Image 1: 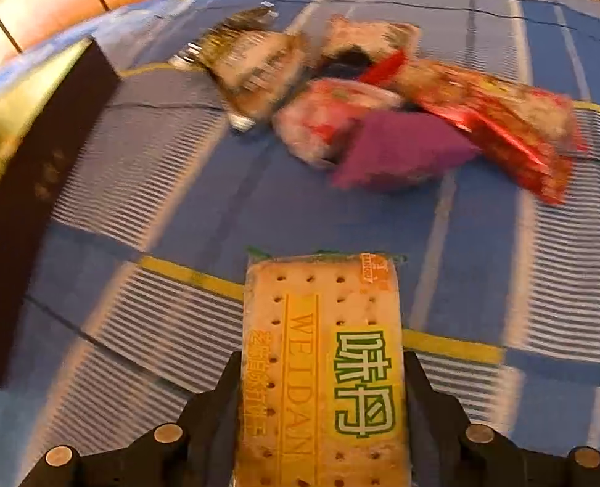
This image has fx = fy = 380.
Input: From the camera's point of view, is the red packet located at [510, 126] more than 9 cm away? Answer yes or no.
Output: yes
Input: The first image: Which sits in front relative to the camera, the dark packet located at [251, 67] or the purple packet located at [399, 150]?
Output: the purple packet
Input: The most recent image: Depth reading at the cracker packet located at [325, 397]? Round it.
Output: 10 cm
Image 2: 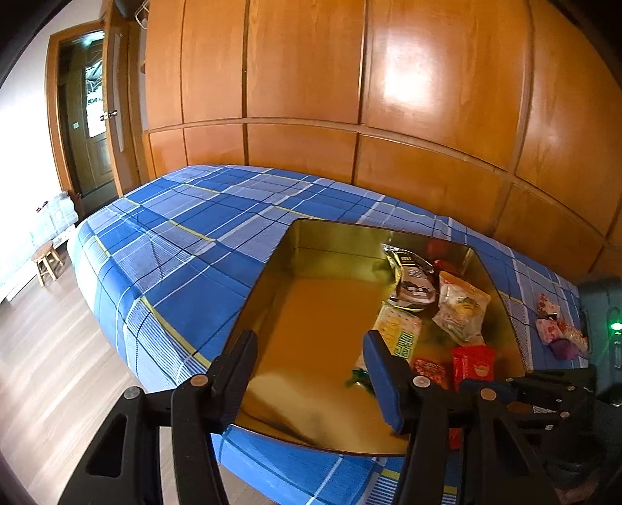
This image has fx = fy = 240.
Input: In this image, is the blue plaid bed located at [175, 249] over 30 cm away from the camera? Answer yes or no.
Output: yes
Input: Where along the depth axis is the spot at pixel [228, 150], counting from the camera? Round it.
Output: 75 cm
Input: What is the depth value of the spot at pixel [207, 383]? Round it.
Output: 7 cm
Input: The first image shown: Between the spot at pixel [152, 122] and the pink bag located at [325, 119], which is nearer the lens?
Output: the pink bag located at [325, 119]
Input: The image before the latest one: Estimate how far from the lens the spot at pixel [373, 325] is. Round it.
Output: 11 cm
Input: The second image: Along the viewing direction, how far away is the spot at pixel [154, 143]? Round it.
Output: 94 cm
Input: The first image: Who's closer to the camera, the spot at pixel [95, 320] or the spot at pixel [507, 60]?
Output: the spot at pixel [95, 320]
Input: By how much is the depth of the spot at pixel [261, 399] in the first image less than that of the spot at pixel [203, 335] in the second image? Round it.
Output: 14 cm
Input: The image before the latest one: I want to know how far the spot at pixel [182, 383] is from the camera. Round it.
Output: 14 cm
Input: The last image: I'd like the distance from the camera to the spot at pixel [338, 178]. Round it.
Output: 62 cm
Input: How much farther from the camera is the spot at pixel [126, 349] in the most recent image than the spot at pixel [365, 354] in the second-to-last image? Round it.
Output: 15 cm
